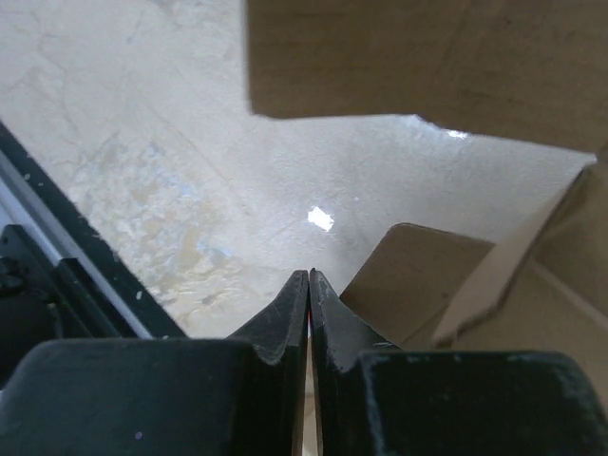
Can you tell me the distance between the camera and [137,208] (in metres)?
0.253

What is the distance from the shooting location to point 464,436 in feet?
0.094

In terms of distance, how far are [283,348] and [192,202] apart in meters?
0.174

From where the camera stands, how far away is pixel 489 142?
0.503 ft

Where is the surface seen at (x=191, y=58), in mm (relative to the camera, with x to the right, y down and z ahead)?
(-74, -108, 229)

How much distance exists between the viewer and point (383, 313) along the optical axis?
16.3 centimetres

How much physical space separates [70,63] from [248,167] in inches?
7.72

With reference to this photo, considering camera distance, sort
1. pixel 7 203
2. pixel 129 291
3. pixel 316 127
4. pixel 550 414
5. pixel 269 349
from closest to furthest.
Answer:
pixel 550 414, pixel 269 349, pixel 316 127, pixel 129 291, pixel 7 203

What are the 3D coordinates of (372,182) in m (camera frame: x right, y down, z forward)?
(0.029, -0.024, 0.176)

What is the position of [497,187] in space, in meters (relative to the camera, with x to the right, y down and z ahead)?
(0.076, -0.019, 0.152)

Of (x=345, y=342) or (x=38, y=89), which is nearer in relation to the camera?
(x=345, y=342)

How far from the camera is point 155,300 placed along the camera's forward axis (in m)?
0.247

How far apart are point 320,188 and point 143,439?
0.166m

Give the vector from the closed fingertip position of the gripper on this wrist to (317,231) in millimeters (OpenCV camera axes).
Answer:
(5, -19, 41)

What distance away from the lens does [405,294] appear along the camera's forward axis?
0.525 ft

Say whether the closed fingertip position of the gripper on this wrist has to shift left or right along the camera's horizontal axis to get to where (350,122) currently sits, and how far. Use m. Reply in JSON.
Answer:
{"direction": "right", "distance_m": 0.020}

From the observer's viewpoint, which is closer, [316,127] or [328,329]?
[328,329]

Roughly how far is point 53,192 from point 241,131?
197 mm

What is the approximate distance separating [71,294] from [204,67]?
0.193 m

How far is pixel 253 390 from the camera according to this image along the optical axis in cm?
3.5

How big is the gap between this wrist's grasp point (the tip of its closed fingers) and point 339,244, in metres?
0.040

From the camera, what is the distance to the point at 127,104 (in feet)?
0.843

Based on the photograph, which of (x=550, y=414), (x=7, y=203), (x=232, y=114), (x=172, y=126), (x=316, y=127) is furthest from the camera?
(x=7, y=203)

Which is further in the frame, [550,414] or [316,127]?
[316,127]

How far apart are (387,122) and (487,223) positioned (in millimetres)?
64

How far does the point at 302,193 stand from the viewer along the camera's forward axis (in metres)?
0.194

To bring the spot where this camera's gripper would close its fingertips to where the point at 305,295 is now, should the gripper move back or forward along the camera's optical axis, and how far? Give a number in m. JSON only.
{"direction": "back", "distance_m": 0.035}
